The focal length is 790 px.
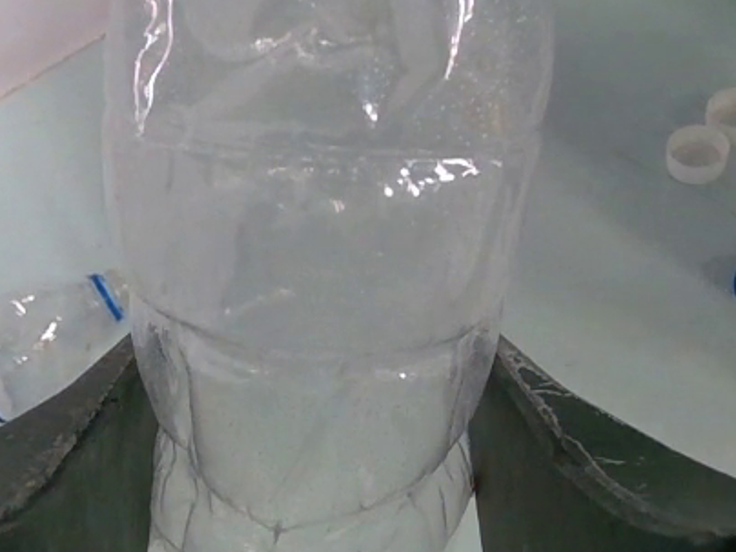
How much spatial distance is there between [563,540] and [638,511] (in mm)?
20

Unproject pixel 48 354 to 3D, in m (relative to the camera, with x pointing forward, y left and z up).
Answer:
(0.419, 0.174, -0.042)

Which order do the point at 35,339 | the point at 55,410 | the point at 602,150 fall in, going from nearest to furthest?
1. the point at 55,410
2. the point at 35,339
3. the point at 602,150

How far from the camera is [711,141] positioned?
0.425 m

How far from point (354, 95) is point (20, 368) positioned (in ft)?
1.232

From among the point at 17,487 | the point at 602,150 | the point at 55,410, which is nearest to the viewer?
the point at 17,487

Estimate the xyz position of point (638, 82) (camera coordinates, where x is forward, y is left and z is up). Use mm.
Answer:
(470, -161, 116)

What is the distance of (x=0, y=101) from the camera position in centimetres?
61.5

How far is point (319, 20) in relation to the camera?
0.301ft

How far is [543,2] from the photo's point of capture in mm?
527

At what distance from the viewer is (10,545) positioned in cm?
6.7

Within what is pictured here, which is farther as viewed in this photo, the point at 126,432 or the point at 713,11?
the point at 713,11

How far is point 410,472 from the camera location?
10.4 centimetres

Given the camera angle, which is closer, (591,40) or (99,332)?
(99,332)

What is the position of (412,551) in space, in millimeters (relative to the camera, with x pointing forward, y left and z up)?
(111, -6, -38)

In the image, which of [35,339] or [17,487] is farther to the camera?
[35,339]

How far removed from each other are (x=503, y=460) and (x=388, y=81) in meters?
0.058

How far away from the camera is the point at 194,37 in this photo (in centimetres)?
9.1

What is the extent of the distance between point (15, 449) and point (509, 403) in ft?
0.212

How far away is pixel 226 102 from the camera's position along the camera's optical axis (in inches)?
3.56

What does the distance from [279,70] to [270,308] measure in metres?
0.028

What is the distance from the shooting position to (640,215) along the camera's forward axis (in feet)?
1.373

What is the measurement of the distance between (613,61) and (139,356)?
1.420 ft
